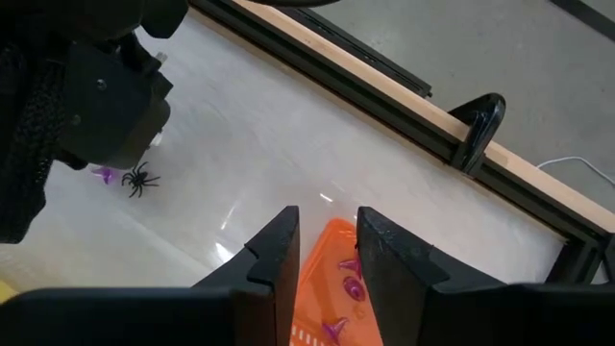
What move in the plane at right angles to the fingers makes the tool tip face the black frame rail at pixel x=588, y=246 head-on in inches?

Right 9.6 inches / down 4.2 inches

Must the end effector translate rightward to align with the small black plastic spider at pixel x=137, y=177? Answer yes or no.

No

Would the hand remain short of the black frame rail at pixel x=588, y=246 following a 2 inches forward move along its axis? Answer yes or no.

Yes

Robot, how far up or down in your own frame do you need to shift to line up with the orange basket at pixel x=325, y=304 in inches?

Down 6.0 inches

How far should the end effector advance along its axis to be level with the small black plastic spider at pixel x=137, y=177 in inches?

6.6 inches

What is the projected distance from the fingertips to the orange basket at pixel x=325, y=304 along the approach direction in inches?

4.8 inches

